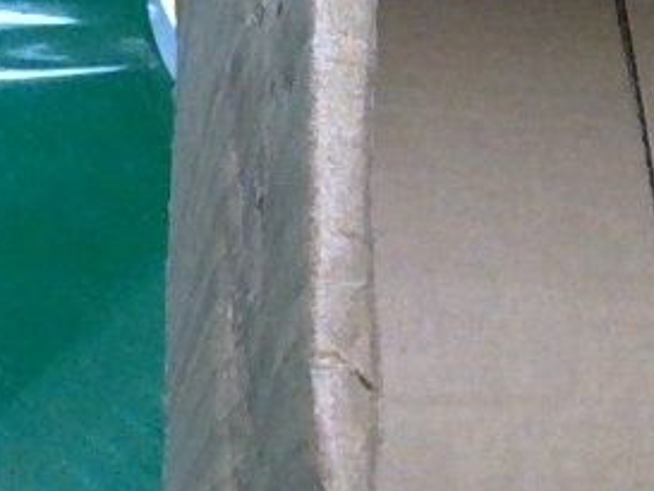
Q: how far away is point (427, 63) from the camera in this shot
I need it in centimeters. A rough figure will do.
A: 33 centimeters, roughly.
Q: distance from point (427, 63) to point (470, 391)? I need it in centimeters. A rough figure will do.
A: That's roughly 11 centimeters.
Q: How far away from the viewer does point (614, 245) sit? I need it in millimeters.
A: I'd say 311 millimeters.
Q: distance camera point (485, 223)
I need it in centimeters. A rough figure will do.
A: Around 30 centimeters.
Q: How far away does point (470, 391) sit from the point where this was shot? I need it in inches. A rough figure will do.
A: 11 inches, roughly.
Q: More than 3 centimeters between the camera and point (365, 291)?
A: Yes
